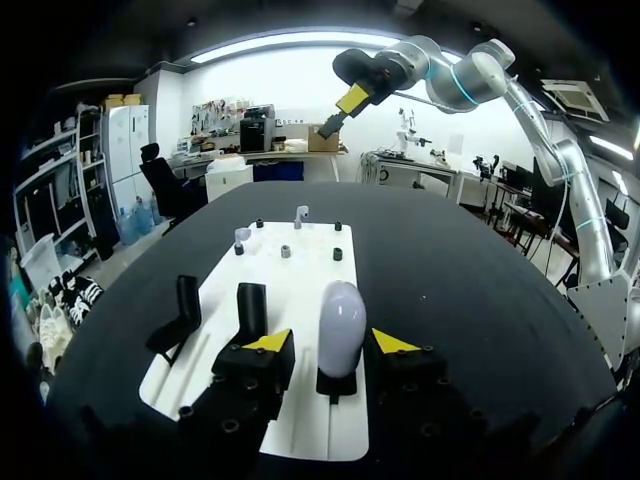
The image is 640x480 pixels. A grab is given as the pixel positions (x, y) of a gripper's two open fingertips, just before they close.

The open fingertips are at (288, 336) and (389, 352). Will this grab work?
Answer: Yes

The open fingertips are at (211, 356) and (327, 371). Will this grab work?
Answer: No

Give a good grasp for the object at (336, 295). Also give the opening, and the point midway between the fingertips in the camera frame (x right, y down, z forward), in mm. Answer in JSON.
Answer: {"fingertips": [[298, 345], [379, 346]], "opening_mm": 45, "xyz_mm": [3, 52, 108]}

